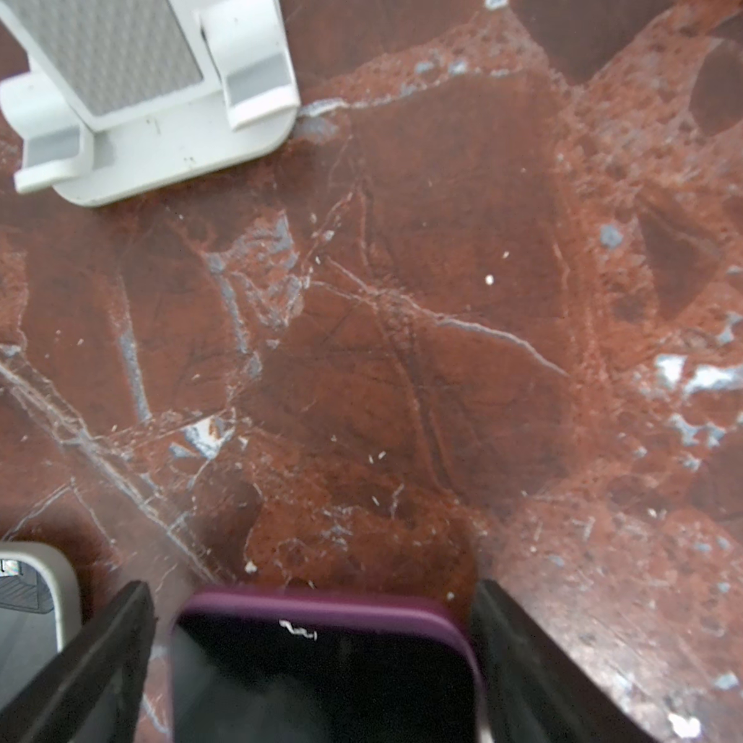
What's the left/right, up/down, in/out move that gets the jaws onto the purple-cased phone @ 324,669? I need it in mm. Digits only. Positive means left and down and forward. [-3, +8, -7]
